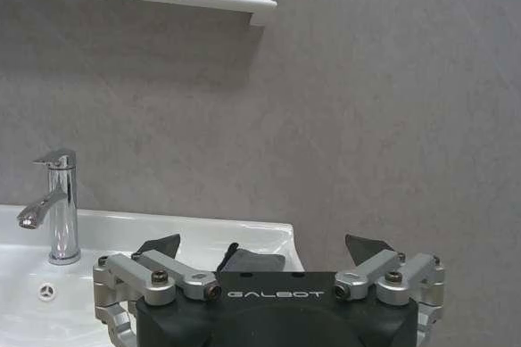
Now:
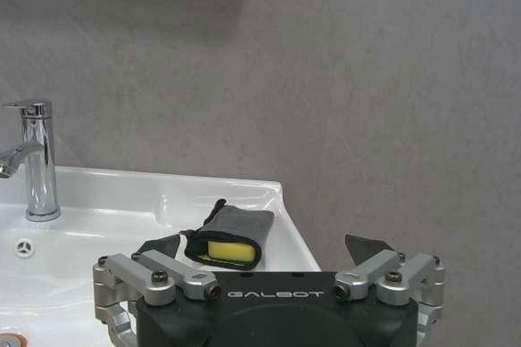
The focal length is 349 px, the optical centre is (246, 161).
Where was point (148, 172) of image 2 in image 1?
[164, 215]
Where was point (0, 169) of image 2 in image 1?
[28, 222]
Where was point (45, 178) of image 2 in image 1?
[68, 223]
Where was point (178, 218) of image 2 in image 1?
[193, 261]
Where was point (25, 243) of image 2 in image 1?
[48, 287]
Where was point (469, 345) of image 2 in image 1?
out of view
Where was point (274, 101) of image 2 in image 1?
[285, 146]
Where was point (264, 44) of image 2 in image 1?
[275, 92]
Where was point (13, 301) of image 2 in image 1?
[35, 344]
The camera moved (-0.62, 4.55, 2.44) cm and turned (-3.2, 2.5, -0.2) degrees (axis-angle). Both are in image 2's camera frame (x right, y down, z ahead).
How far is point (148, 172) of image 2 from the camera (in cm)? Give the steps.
Same point in image 1: (164, 215)
Lens distortion: small
With the camera's turn undone = (164, 215) rotated by (3.2, -2.5, 0.2) degrees = (148, 195)
Disparity in y = 195 - 172 = 23 px
Pixels from centre = 195 - 161 = 34 px
Depth = (focal length * move down - pixels from centre * move ahead) / disparity = (349 * 4.55 - 34 * 2.44) / 23 = (1587.95 - 82.96) / 23 = 1504.99 / 23 = 65.4 cm
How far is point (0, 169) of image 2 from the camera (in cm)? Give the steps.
Same point in image 1: (28, 222)
Lens distortion: small
With the camera's turn undone = (28, 222) rotated by (3.2, -2.5, 0.2) degrees = (8, 203)
Disparity in y = 203 - 169 = 34 px
Pixels from centre = 203 - 161 = 42 px
Depth = (focal length * move down - pixels from centre * move ahead) / disparity = (349 * 4.55 - 42 * 2.44) / 34 = (1587.95 - 102.48) / 34 = 1485.47 / 34 = 43.7 cm
